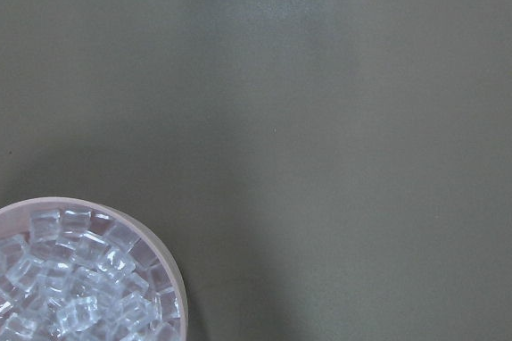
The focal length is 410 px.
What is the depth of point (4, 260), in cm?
34.8
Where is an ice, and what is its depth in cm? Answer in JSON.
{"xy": [15, 334], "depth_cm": 34.8}
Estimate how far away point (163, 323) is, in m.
0.346
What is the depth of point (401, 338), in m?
0.393
